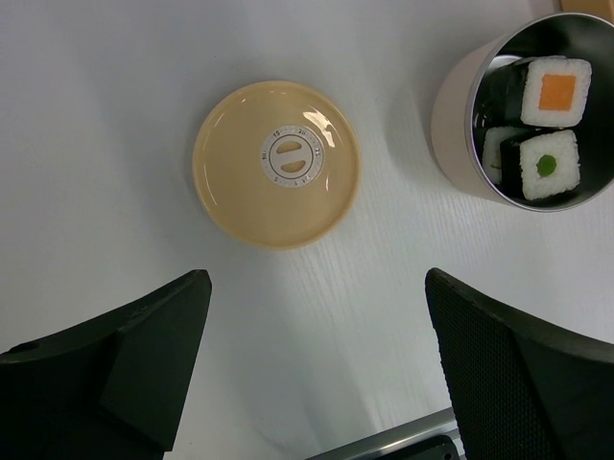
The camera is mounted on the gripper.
Q1. Say which is more distant from the camera: point (507,418) or the round tan dish at (276,163). Reply in plain English.
A1. That would be the round tan dish at (276,163).

Q2. How far do you reckon point (348,422) is from the steel bowl at (451,115)? No need to be exact. Reply in plain English.
A2. 10 inches or so.

Q3. Tell me how far it is between the round tan dish at (276,163) and point (233,99). No need to be exact. Reply in plain English.
A3. 2 inches or so.

Q4. Determine whether the steel bowl at (451,115) is located at a distance greater than 13 inches from the camera. (yes/no)
A4. no

